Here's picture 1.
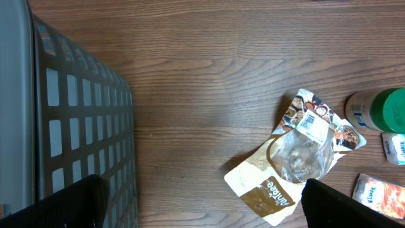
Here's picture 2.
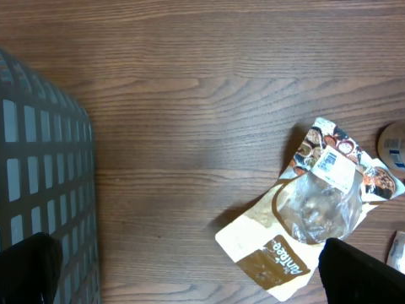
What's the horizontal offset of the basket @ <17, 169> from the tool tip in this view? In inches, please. 4.0 inches to the left
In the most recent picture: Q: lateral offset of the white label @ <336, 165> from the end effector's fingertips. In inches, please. 6.9 inches to the right
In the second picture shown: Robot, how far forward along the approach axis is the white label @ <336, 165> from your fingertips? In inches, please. 8.3 inches
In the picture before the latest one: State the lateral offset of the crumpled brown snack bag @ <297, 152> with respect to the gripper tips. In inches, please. 6.4 inches to the right
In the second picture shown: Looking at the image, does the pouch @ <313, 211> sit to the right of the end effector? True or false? True
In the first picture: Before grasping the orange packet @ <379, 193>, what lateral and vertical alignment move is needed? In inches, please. 11.7 inches to the right, 7.7 inches down
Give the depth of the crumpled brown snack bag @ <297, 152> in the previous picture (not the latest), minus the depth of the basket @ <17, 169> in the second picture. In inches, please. 7.3 inches
